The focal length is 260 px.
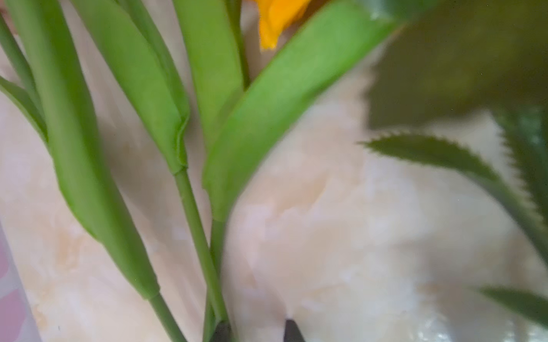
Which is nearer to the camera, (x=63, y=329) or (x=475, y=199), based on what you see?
(x=475, y=199)

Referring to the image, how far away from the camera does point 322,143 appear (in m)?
0.084

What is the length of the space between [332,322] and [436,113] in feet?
0.232

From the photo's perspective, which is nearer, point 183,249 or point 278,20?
point 278,20

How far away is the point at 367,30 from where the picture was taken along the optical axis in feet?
0.210

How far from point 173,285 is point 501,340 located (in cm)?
11.2

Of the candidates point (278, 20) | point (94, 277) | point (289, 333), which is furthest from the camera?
point (94, 277)

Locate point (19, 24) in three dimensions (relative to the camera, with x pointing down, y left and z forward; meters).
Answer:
(-0.037, 0.070, 0.068)

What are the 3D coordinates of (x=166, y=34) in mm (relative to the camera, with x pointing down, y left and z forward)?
(-45, 38, 91)

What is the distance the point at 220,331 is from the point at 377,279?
5.4 centimetres

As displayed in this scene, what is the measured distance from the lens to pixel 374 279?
0.086 meters

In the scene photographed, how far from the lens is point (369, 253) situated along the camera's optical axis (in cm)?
8.5

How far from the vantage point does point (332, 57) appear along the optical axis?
0.067m

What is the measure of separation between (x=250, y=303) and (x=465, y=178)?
0.262 ft

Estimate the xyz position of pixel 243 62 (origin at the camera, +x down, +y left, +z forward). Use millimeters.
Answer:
(-31, 10, 81)

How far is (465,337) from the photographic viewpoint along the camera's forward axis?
8.2cm

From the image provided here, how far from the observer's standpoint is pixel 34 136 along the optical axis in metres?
0.111

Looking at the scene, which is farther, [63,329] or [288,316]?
[63,329]

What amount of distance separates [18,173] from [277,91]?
0.442 ft

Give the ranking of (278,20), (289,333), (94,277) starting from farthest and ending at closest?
(94,277) > (289,333) > (278,20)

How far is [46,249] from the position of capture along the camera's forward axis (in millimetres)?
118

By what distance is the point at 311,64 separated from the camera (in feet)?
0.220
